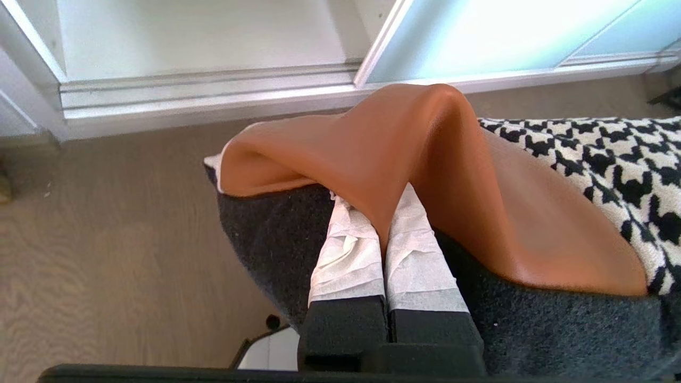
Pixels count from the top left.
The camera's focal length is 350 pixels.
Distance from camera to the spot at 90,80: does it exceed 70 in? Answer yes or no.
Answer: No.
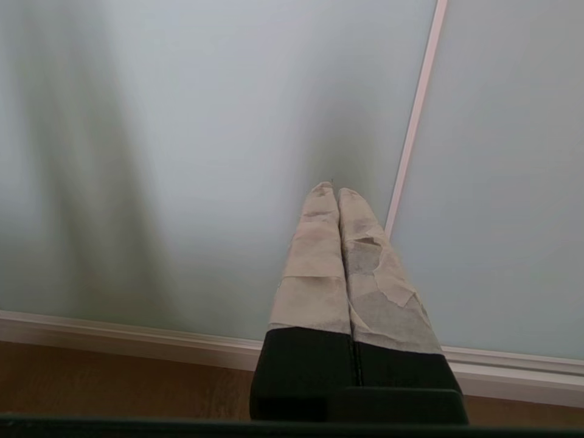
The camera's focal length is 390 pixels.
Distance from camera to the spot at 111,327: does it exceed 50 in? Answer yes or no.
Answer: No.
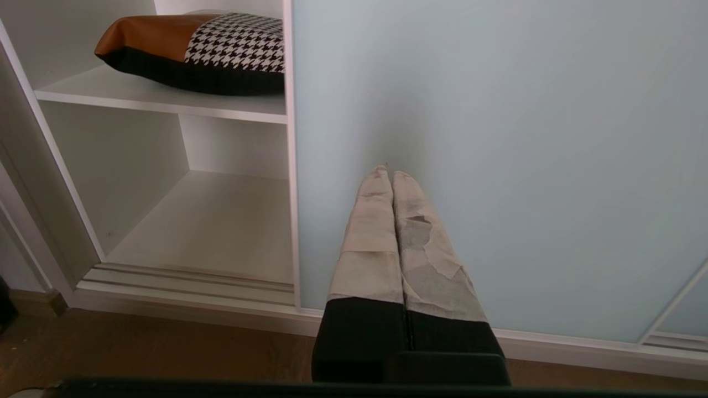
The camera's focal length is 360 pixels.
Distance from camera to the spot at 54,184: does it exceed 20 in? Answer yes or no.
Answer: Yes.
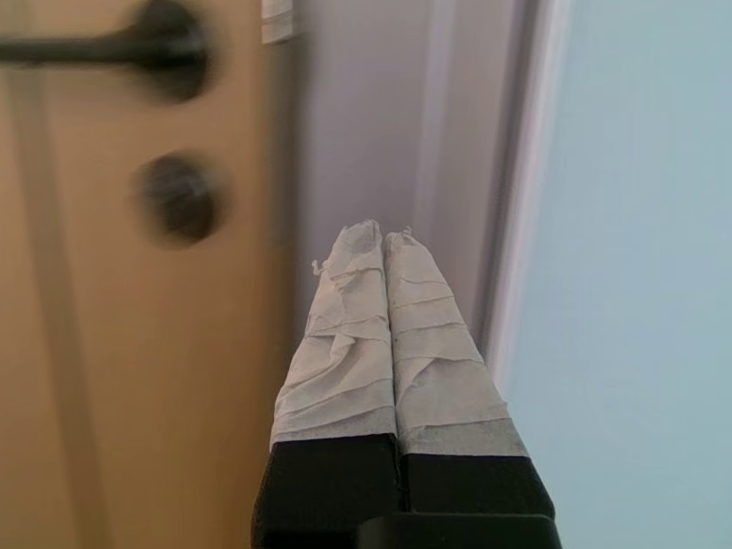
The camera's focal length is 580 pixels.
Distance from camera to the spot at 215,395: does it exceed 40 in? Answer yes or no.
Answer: No.
